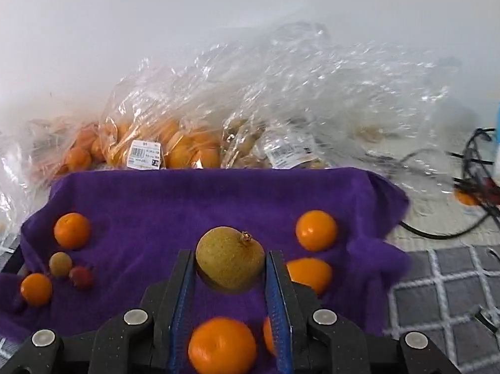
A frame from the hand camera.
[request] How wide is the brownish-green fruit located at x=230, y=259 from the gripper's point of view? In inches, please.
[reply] 1.0
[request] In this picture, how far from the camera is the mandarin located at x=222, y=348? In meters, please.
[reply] 0.160
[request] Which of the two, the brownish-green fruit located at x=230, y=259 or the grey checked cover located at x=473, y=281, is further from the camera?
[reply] grey checked cover
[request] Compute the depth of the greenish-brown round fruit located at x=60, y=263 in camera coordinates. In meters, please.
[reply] 0.252
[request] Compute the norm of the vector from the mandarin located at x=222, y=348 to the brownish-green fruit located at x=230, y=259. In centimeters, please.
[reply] 8.7
